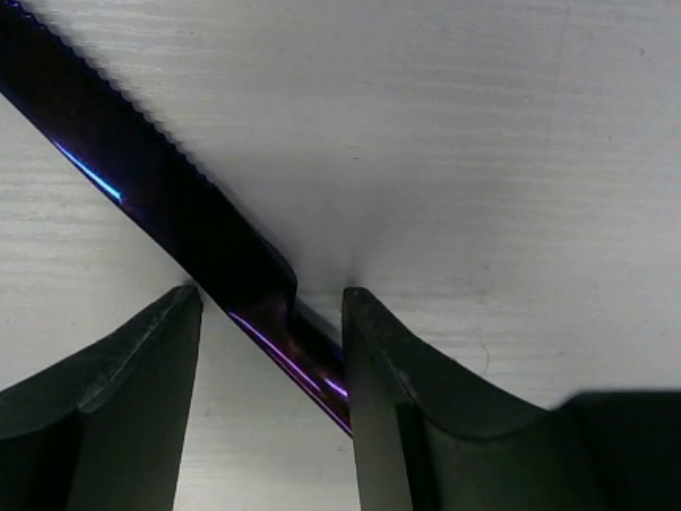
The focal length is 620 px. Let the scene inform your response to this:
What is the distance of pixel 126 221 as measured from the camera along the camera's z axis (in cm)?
13.4

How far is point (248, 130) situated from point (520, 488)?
0.096 metres

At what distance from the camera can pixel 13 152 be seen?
0.405ft

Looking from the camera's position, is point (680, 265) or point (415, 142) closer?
point (415, 142)

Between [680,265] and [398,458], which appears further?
[680,265]

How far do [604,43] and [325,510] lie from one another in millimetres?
146

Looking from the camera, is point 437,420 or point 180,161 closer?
point 437,420

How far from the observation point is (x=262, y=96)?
0.402 feet

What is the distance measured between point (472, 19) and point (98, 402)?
9.5 cm

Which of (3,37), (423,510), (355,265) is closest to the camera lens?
(423,510)

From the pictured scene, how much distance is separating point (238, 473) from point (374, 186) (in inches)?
3.77

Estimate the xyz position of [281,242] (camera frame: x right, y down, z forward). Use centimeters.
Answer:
(-1.4, -0.3, 14.0)

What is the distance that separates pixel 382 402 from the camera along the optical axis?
89 mm

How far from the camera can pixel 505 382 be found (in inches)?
6.57

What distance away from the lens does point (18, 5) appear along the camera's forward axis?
4.28 inches

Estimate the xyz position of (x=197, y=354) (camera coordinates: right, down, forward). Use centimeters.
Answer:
(-3.6, 2.4, 15.3)

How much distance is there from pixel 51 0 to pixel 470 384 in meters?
0.100

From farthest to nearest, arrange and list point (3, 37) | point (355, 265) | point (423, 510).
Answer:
1. point (355, 265)
2. point (3, 37)
3. point (423, 510)

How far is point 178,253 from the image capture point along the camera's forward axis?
13.7 cm

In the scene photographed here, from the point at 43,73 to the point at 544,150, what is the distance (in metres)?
0.104

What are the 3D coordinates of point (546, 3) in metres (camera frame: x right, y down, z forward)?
(0.039, -0.048, 0.118)

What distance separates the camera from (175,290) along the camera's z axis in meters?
0.135

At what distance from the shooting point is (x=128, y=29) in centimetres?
11.3
